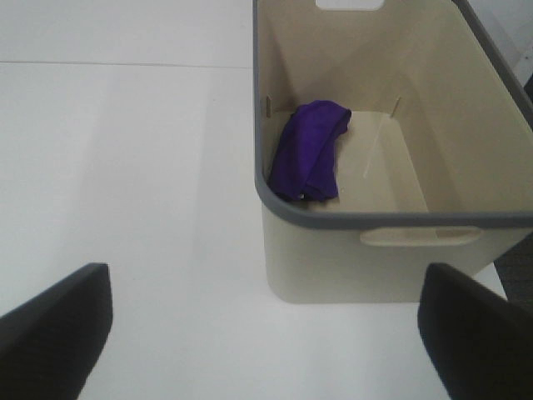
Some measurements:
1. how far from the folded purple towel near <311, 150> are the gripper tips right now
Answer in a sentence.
The folded purple towel near <311, 150> sits 43.1 centimetres from the gripper's fingertips.
